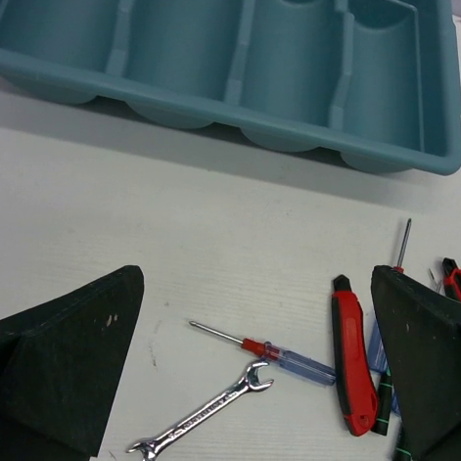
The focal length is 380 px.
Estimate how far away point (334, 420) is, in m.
0.385
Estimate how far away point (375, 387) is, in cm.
40.3
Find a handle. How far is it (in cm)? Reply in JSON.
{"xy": [353, 383], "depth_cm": 38.1}
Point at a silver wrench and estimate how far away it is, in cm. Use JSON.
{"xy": [149, 446], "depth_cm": 33.3}
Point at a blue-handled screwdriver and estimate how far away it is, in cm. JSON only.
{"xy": [293, 362], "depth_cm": 37.8}
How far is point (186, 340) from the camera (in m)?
0.369
